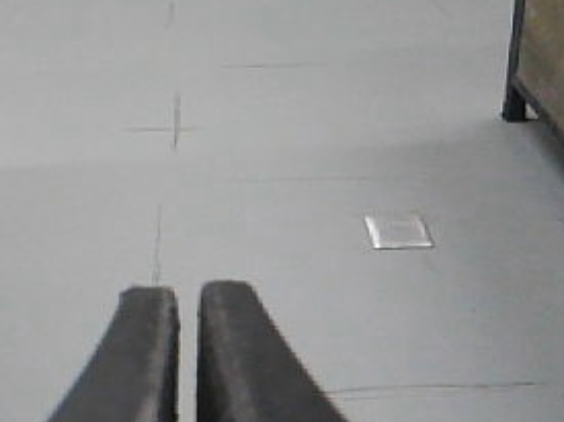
The spot at pixel 308,273 sits 1.91 meters from the camera.
Along the camera's viewing axis, the spot at pixel 407,60 is 2.86 meters out.
Of the spot at pixel 536,380 and the spot at pixel 495,212, the more distant from the viewpoint is the spot at pixel 495,212.
